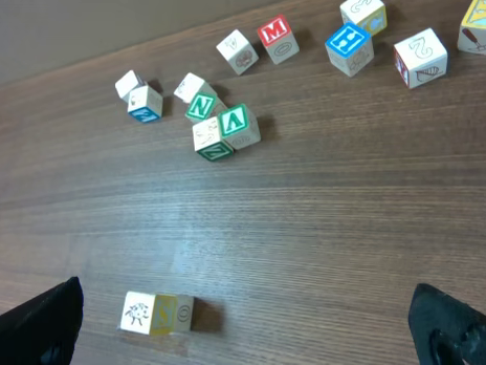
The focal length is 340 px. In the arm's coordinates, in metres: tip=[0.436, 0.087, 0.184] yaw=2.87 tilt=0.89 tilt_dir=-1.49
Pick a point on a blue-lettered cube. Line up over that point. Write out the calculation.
Blue-lettered cube: pixel (350, 41)
Going straight down, the gripper lands at: (346, 309)
Error right in the picture ≈ 0.031 m
Error up in the picture ≈ 0.225 m
Picture right, in the arm's axes = (cos(yaw), sin(yaw)) = (cos(2.87), sin(2.87)) = (-0.963, 0.268)
Picture up, in the arm's axes = (-sin(yaw), cos(yaw)) = (-0.268, -0.963)
Move = error right · picture right + error up · picture up = 0.031 · (-0.963, 0.268) + 0.225 · (-0.268, -0.963) = (-0.090, -0.208) m
Target = tip + move = (0.436, 0.087) + (-0.090, -0.208) = (0.346, -0.121) m
Length of the move = √((-0.090)² + (-0.208)²) = 0.227 m
Lined up before moving (within 0.02 m)? 0.227 ≥ 0.02, so no
